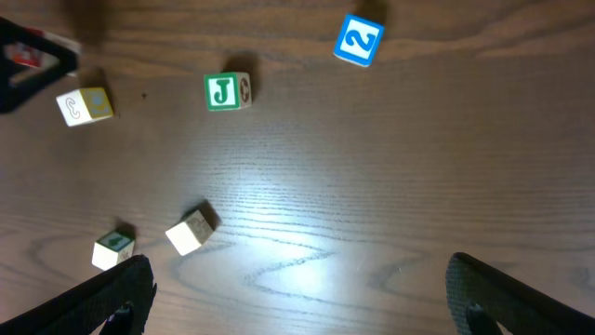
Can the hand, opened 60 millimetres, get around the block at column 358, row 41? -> yep
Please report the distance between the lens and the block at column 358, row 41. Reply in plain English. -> The estimated depth of the block at column 358, row 41 from the camera is 22.0 centimetres.
